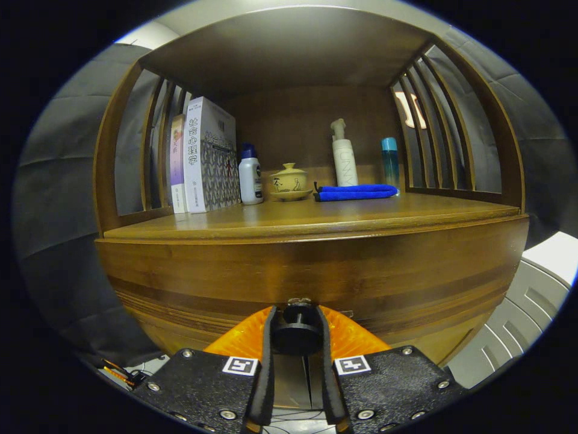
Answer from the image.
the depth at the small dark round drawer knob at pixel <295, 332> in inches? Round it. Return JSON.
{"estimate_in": 4}
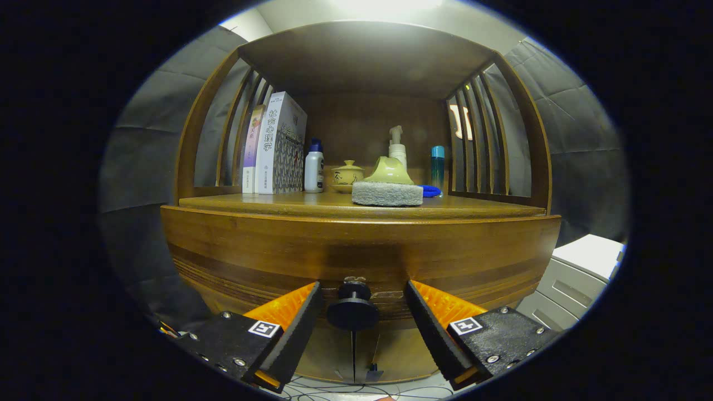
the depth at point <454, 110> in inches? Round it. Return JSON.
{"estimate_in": 17}
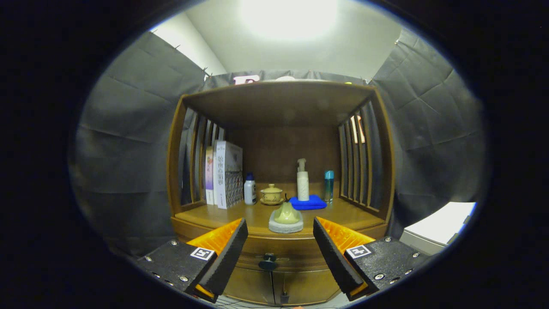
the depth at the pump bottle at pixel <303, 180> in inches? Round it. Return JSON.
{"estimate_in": 20}
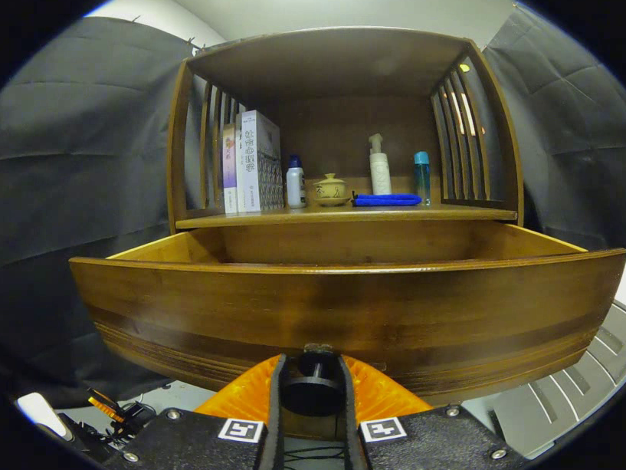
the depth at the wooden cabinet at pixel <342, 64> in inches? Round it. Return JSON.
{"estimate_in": 17}
